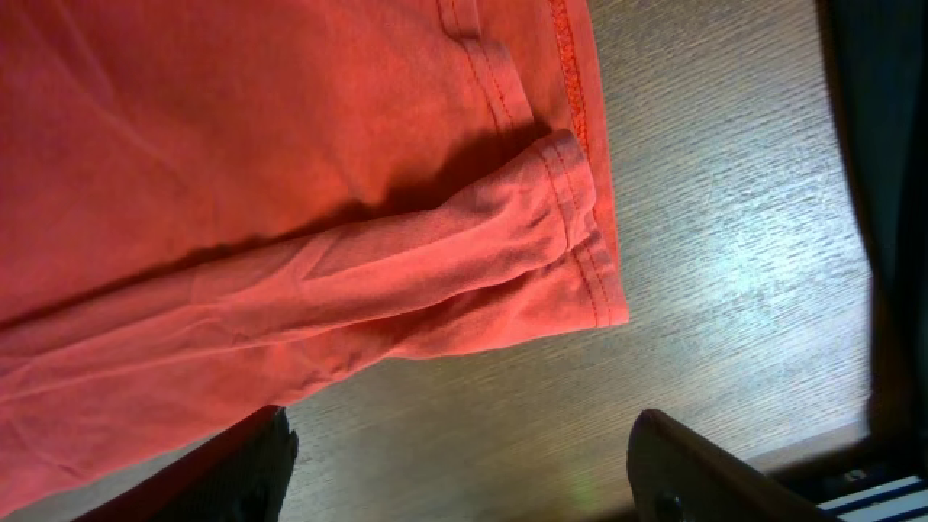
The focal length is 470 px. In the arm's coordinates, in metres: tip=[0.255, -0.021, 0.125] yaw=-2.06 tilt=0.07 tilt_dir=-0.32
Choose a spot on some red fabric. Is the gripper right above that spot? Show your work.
Red fabric: pixel (308, 193)
Going straight down, the gripper lands at: (464, 242)
Offset right in the image ≈ -0.072 m
Offset up in the image ≈ 0.018 m
Image right, in the arm's axes = (cos(yaw), sin(yaw)) = (cos(-2.06), sin(-2.06)) = (-0.470, -0.883)
Image up, in the arm's axes = (-sin(yaw), cos(yaw)) = (0.883, -0.470)
Move = offset right × image right + offset up × image up = -0.072 × (-0.470, -0.883) + 0.018 × (0.883, -0.470) = (0.050, 0.055) m
Target = tip + move = (0.255, -0.021) + (0.050, 0.055) = (0.305, 0.034) m
Distance to move = √(0.050² + 0.055²) = 0.074 m
Lined up (within 0.02 m)? 0.074 ≥ 0.02, so no
